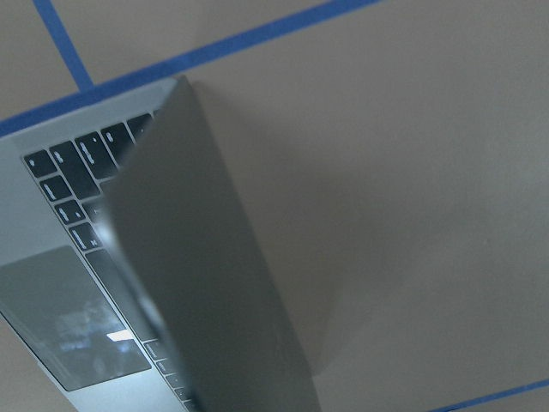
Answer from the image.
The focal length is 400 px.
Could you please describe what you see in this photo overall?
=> A partly open silver laptop with black keys sits on a plain greyish-brown surface, seen from above. Its raised screen hides part of the keys. Blue lines run across the surface near the top and at the bottom right.
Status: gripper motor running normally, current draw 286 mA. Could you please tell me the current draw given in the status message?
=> The current draw is 286 mA.
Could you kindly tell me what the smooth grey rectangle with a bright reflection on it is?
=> A laptop's touchpad.
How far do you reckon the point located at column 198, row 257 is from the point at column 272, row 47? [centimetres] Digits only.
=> 14.3
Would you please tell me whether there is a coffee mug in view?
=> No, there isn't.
